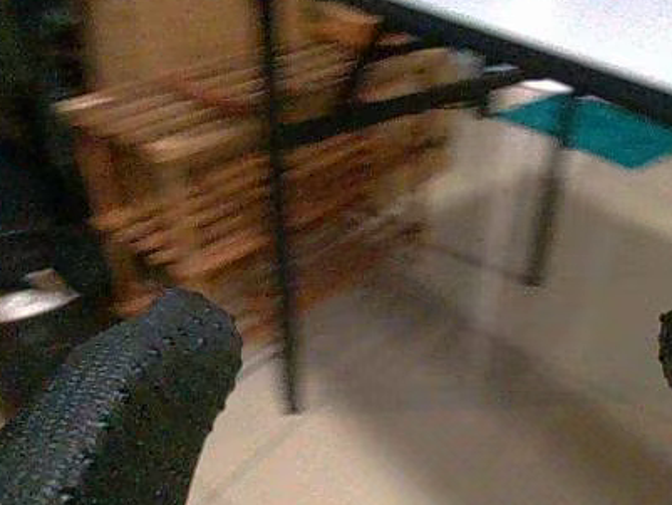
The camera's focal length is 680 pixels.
lens-to-wooden crate @ (230, 145) distance: 90 centimetres
direct distance the point at (121, 366)–the wooden crate @ (230, 145): 84 centimetres
distance camera to the point at (181, 146): 86 centimetres
lens-to-point at (121, 366) distance: 7 centimetres
depth of the point at (468, 27): 48 centimetres
